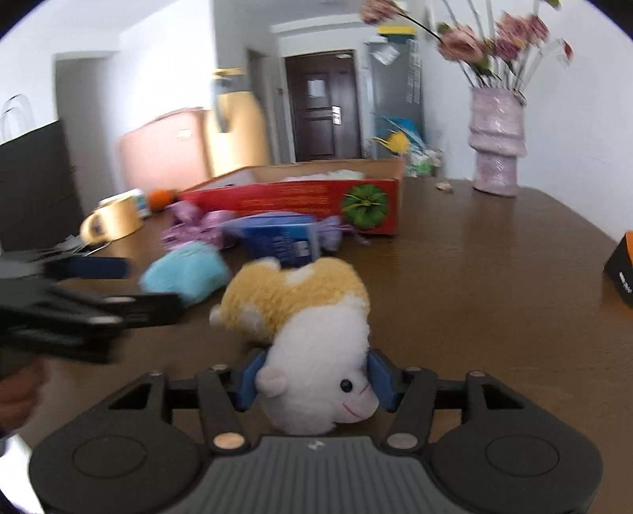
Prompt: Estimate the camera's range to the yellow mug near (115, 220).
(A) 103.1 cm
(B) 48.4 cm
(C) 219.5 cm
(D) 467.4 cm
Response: (B)

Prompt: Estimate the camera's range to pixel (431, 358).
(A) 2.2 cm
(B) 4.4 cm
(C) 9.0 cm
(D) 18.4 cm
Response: (D)

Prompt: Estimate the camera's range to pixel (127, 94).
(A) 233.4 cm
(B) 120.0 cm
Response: (A)

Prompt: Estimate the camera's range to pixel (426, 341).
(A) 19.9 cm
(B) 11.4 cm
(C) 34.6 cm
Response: (A)

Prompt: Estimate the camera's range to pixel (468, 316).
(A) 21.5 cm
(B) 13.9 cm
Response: (A)

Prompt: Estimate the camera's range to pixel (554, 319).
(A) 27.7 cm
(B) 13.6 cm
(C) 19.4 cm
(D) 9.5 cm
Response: (C)

